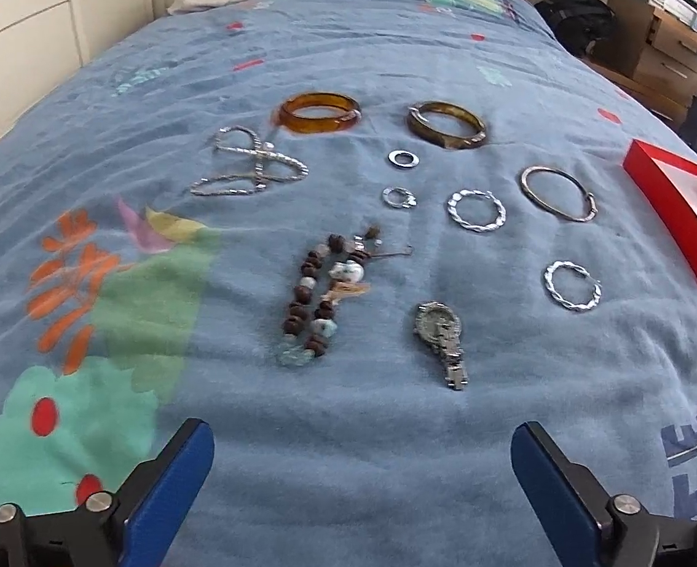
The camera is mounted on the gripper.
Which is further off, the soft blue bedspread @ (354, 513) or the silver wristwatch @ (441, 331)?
The silver wristwatch
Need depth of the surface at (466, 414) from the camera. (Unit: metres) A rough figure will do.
About 0.16 m
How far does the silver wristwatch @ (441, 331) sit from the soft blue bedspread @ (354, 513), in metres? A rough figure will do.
About 0.10 m
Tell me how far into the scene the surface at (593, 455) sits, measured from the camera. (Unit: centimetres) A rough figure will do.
About 14 cm
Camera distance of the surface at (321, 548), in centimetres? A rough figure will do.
About 12 cm
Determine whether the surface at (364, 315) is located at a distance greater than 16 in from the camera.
No
